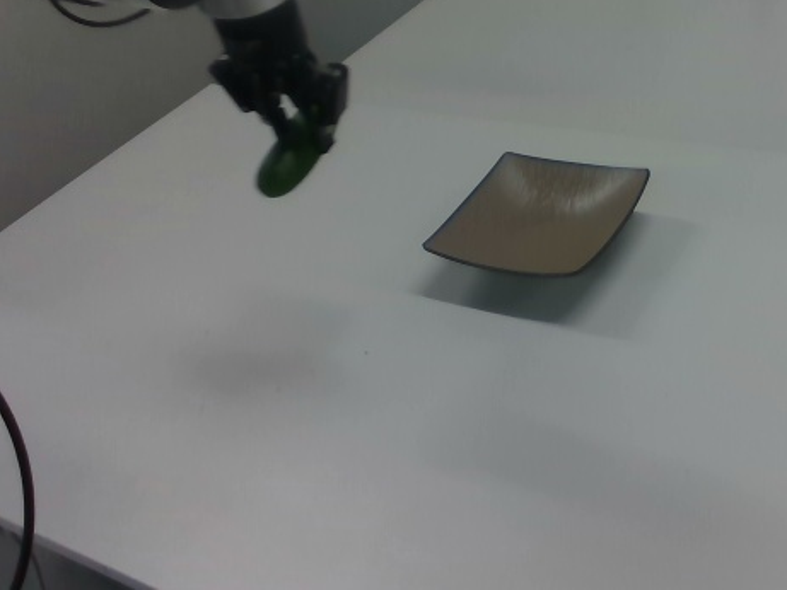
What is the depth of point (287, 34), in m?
0.92
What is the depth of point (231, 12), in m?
0.88
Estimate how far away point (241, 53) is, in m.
0.92
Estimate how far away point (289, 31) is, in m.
0.92
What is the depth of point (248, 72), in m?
0.97
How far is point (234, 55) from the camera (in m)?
0.93
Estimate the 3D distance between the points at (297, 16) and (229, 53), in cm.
7.0
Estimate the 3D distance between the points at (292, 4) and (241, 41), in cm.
5.6
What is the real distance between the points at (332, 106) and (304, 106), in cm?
2.9
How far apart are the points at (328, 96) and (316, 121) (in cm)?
4.3
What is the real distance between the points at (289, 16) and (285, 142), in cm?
16.8
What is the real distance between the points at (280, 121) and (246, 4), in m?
0.18
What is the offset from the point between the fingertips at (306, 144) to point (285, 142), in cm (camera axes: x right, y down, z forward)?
-2.1, -0.2, 0.2
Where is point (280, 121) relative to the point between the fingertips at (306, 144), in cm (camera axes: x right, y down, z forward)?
-2.3, -2.2, -1.1
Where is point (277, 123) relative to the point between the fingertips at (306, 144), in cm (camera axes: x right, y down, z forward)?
-2.5, -2.0, -1.6
